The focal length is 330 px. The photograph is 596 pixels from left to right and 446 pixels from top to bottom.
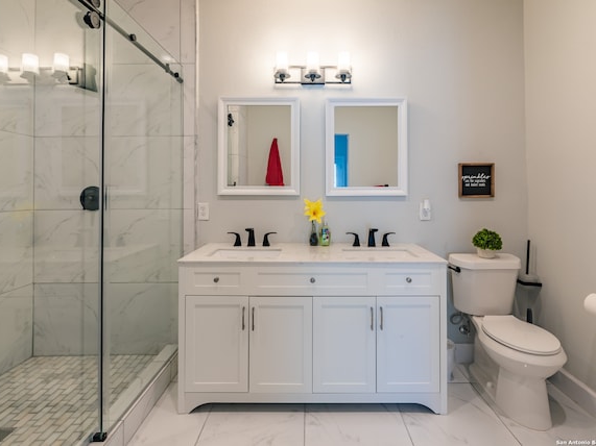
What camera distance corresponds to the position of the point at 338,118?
217cm

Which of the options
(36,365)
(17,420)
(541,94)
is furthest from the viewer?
(541,94)

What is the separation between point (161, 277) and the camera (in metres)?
2.14

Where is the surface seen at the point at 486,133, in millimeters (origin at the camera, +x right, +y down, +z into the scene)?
(1283, -605, 2174)

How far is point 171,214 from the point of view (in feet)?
7.19

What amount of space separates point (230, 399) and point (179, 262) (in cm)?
77

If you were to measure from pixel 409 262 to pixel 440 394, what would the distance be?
0.71 m

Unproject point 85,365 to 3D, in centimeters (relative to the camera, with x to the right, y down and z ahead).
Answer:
(-98, 66, 157)

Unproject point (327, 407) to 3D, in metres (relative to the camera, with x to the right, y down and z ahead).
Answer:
(0.16, 1.00, 1.77)

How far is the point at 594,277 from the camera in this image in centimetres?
165

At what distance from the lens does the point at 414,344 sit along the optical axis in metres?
1.69

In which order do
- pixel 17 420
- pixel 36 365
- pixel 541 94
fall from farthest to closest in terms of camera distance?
pixel 541 94, pixel 36 365, pixel 17 420

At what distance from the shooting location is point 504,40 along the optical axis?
7.08 feet

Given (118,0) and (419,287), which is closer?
(419,287)

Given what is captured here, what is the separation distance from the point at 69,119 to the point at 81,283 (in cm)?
78

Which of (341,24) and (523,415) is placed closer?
(523,415)

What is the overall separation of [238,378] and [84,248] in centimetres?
99

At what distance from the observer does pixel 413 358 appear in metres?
1.69

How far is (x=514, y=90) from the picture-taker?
2.16 metres

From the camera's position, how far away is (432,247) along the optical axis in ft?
7.20

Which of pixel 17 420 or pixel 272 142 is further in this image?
pixel 272 142

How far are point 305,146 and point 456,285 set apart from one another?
4.37ft

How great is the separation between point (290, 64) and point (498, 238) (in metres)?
1.73
